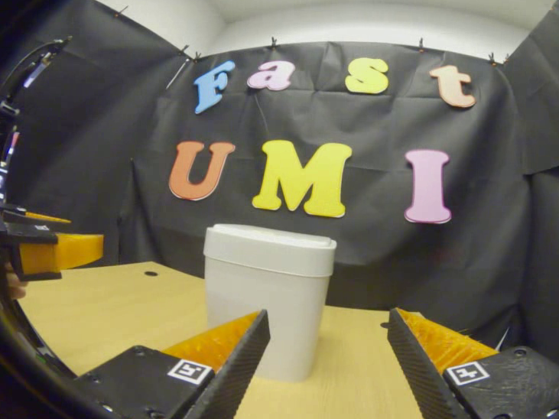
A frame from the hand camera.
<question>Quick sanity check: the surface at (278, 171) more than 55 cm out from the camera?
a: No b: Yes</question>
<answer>b: Yes</answer>
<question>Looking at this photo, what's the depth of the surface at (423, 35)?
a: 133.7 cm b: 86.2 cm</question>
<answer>b: 86.2 cm</answer>
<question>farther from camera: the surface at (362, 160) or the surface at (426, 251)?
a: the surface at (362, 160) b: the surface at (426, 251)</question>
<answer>a: the surface at (362, 160)</answer>
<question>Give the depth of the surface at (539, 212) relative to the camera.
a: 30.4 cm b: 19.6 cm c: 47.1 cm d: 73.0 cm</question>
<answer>c: 47.1 cm</answer>
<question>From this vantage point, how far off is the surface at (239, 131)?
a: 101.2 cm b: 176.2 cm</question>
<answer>a: 101.2 cm</answer>
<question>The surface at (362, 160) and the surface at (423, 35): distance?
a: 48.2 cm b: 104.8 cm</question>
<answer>b: 104.8 cm</answer>
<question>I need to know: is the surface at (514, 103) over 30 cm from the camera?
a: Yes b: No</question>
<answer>a: Yes</answer>
